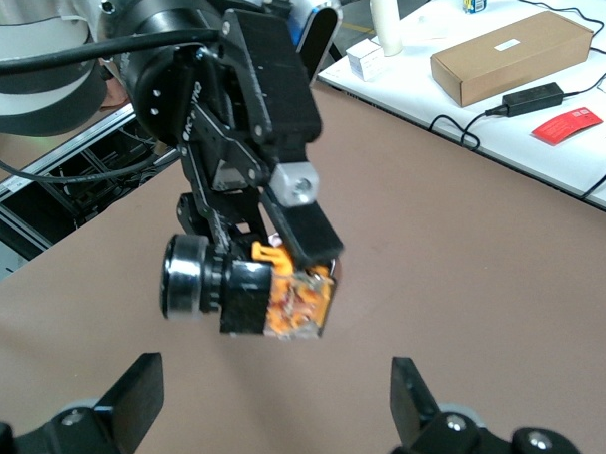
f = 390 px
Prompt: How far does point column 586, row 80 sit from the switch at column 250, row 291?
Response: A straight line from the switch at column 250, row 291 to point column 586, row 80 would be 953 millimetres long.

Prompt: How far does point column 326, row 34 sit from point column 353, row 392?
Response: A straight line from point column 353, row 392 to point column 326, row 34 would be 478 millimetres long.

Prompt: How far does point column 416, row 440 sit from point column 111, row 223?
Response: A straight line from point column 111, row 223 to point column 416, row 440 would be 1062 millimetres long.

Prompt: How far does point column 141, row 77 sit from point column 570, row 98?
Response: A straight line from point column 570, row 98 to point column 141, row 77 would be 884 millimetres long.

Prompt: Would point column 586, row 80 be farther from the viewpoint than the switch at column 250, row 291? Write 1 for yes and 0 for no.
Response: 1

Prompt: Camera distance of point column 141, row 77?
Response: Judging by eye, point column 141, row 77 is 225 millimetres from the camera.

